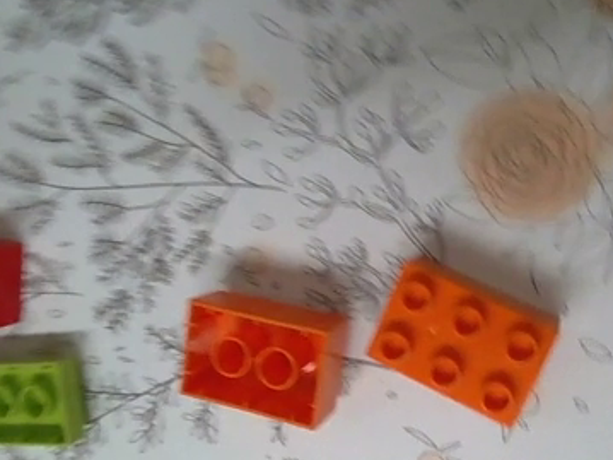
- Suppose a hand passes sideways just in front of the lens, blocking the orange brick at [458, 337] earlier than the small green brick at [29, 402]. From which side, left or right, did it enter?
- Right.
- If the arm must approach the small green brick at [29, 402] from the side without crossing over the orange brick at [458, 337] in the image, should it come from the right or left?
- Left.
